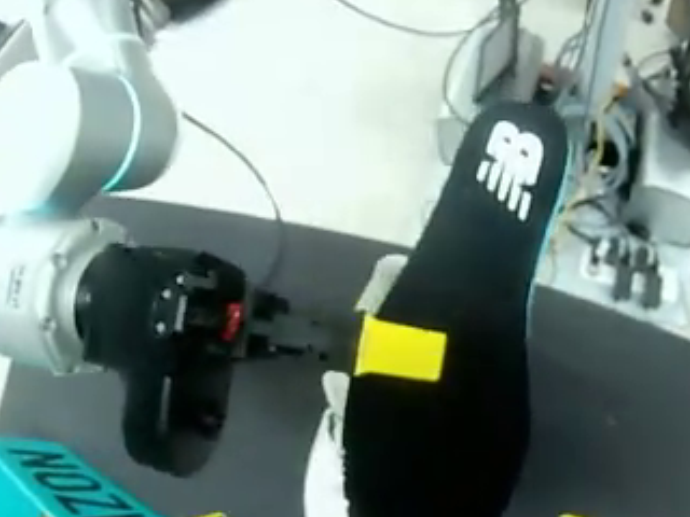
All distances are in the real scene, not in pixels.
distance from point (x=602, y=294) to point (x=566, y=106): 0.5m.
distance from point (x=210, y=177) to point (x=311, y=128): 0.4m.
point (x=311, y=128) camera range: 1.7m.
